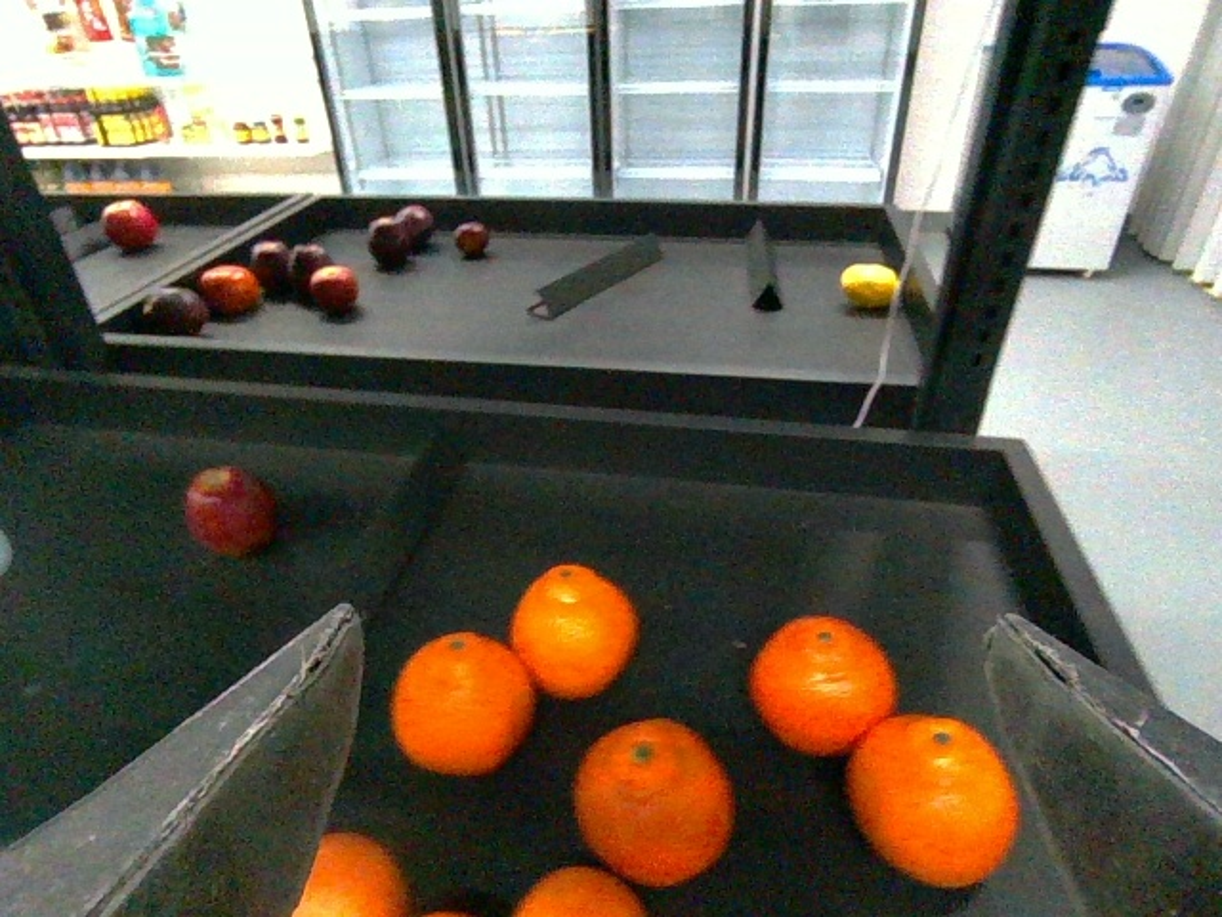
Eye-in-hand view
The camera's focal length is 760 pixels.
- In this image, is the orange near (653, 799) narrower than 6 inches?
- yep
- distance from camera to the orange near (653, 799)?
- The depth is 16.4 inches.
